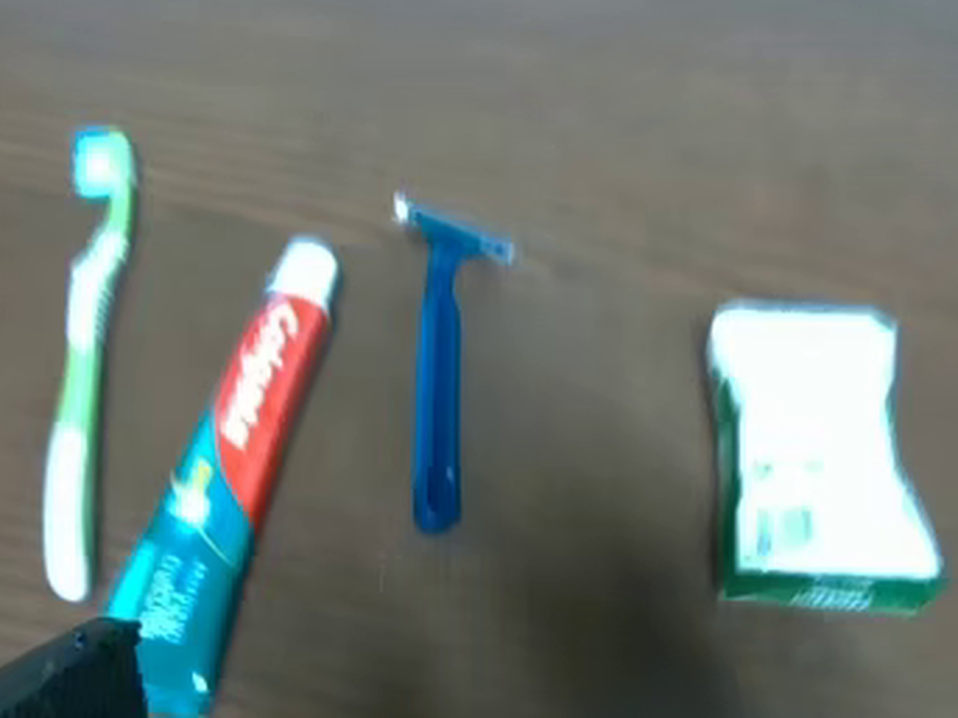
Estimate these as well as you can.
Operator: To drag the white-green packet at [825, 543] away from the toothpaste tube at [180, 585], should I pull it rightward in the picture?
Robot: yes
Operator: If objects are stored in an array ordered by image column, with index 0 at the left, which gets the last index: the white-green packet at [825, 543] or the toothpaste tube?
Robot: the white-green packet
